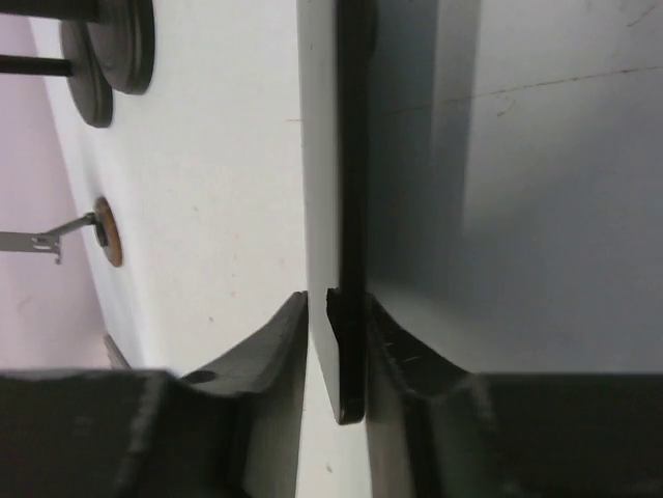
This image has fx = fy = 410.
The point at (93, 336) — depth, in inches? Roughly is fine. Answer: 33 in
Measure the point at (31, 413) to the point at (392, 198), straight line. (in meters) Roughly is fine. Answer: 0.12 m
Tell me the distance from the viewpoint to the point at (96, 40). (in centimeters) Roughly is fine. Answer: 31 cm
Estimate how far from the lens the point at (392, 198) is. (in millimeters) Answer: 137 mm
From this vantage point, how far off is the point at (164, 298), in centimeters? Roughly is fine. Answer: 41 cm
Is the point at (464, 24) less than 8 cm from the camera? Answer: no
